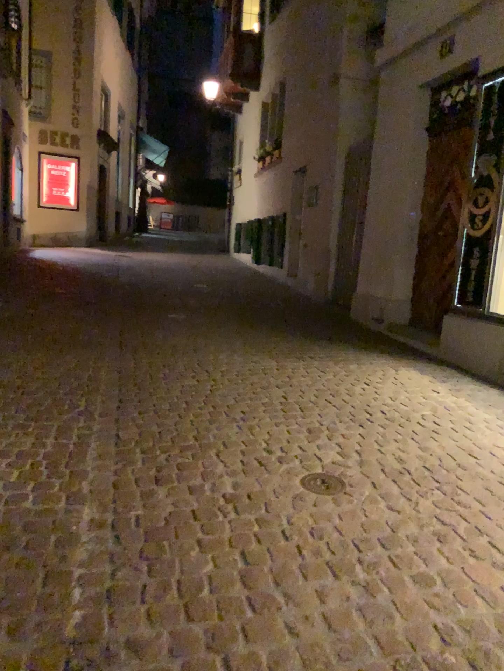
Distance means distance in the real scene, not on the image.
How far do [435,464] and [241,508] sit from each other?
1.05 m

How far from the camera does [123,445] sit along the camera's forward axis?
275 cm

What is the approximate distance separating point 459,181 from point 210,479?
3477 mm

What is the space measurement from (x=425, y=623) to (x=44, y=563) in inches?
47.3

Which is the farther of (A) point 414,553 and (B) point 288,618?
(A) point 414,553

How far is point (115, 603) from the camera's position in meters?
1.67

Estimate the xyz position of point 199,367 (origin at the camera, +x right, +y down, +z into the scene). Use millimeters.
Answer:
(-383, 289, 4121)

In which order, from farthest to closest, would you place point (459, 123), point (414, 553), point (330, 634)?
point (459, 123)
point (414, 553)
point (330, 634)

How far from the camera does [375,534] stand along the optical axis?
206 centimetres

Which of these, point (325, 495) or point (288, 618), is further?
point (325, 495)

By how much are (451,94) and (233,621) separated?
4.61 meters

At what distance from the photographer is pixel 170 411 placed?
10.6 ft

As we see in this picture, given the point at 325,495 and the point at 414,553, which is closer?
the point at 414,553

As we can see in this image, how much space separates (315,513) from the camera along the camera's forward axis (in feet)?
7.18

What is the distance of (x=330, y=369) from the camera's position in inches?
165

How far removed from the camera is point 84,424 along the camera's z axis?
2.96 m

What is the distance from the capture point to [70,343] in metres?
4.50

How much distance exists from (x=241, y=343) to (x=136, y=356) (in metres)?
0.98

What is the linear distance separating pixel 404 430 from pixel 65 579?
6.52 ft

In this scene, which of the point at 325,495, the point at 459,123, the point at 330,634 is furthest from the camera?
the point at 459,123

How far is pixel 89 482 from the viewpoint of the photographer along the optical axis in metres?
2.36

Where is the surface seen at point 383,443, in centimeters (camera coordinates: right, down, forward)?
(69, 60, 290)

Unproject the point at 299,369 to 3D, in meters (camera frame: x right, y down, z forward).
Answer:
(0.36, 0.31, 4.16)
